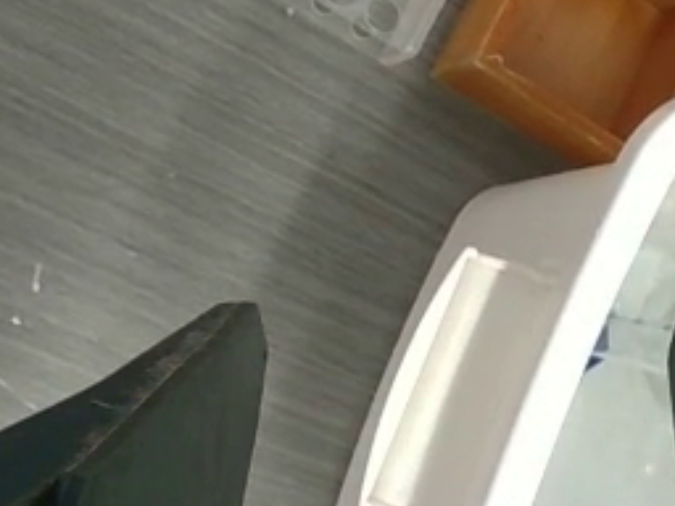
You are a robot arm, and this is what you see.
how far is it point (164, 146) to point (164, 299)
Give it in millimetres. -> Close to 60 millimetres.
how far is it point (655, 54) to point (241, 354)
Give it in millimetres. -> Close to 370 millimetres.
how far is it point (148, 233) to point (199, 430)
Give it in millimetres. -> Close to 304 millimetres.
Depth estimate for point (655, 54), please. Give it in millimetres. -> Roughly 459 millimetres.
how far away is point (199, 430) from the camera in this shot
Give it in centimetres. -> 12.1 centimetres or so.
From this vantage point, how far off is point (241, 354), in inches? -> It's roughly 5.6 inches from the lens.
